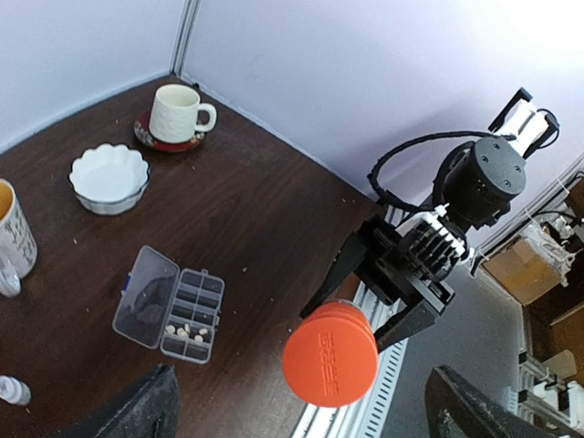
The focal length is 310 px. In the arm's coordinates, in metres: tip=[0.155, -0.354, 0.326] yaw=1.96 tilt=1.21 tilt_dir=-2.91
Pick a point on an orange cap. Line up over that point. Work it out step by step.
Orange cap: pixel (331, 358)
Going straight down, the gripper lands at: (204, 433)
Error right in the picture ≈ 0.033 m
Error up in the picture ≈ 0.027 m
Picture right, in the arm's axes = (cos(yaw), sin(yaw)) = (cos(1.96), sin(1.96)) = (-0.379, 0.925)
Picture up, in the arm's axes = (-sin(yaw), cos(yaw)) = (-0.925, -0.379)
Move = error right × picture right + error up × picture up = 0.033 × (-0.379, 0.925) + 0.027 × (-0.925, -0.379) = (-0.037, 0.020) m
Target = tip + move = (0.155, -0.354) + (-0.037, 0.020) = (0.118, -0.334) m
Distance to move = √((-0.037)² + 0.020²) = 0.042 m
Already lined up (within 0.02 m)? 0.042 ≥ 0.02, so no
